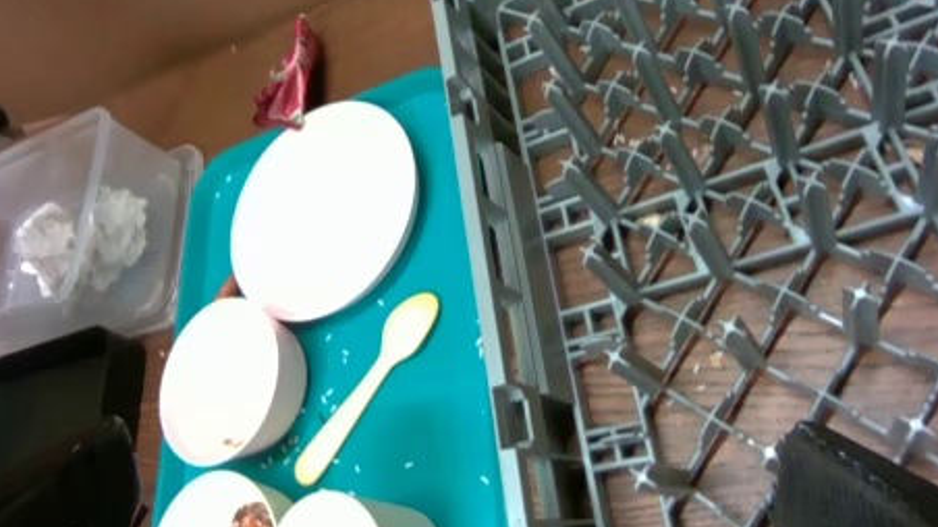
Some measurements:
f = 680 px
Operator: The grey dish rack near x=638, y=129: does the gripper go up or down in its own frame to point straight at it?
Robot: Down.
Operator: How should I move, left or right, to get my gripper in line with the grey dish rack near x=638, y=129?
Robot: Right.
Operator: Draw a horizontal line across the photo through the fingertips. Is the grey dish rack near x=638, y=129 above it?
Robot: Yes.
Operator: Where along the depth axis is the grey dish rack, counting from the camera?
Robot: 44.4 cm.
